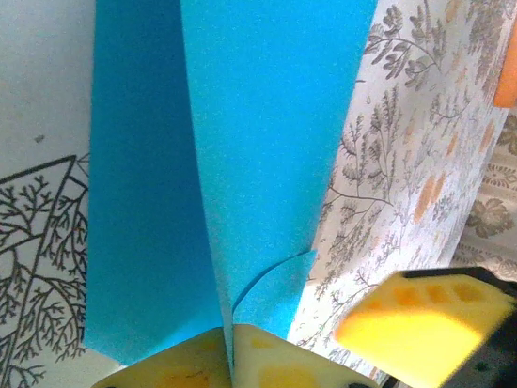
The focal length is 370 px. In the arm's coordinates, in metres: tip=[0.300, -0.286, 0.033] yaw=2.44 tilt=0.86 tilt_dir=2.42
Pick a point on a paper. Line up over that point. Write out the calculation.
Paper: pixel (271, 126)
Spot straight below the gripper: (201, 324)
Gap right in the picture ≈ 0.031 m
Gap up in the picture ≈ 0.048 m
Picture right, in the arm's axes = (cos(yaw), sin(yaw)) = (cos(2.44), sin(2.44)) = (-0.764, 0.645)
Picture up, in the arm's axes = (-sin(yaw), cos(yaw)) = (-0.645, -0.764)
Move = gap right * picture right + gap up * picture up = 0.031 * (-0.764, 0.645) + 0.048 * (-0.645, -0.764) = (-0.055, -0.017) m
Goal = tip + move = (0.300, -0.286) + (-0.055, -0.017) = (0.245, -0.303) m
Distance to move = sqrt((-0.055)^2 + (-0.017)^2) = 0.058 m
Lined up before moving (within 0.02 m)? 0.058 >= 0.02, so no
